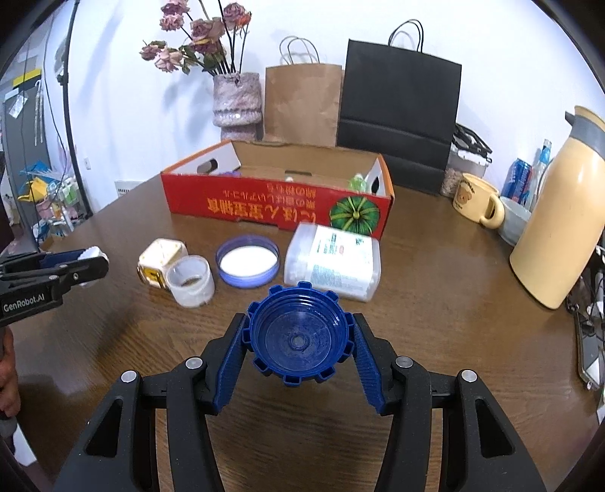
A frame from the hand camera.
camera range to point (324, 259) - 19.5 cm
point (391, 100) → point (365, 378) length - 50.3 cm
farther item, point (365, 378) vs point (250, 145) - point (250, 145)
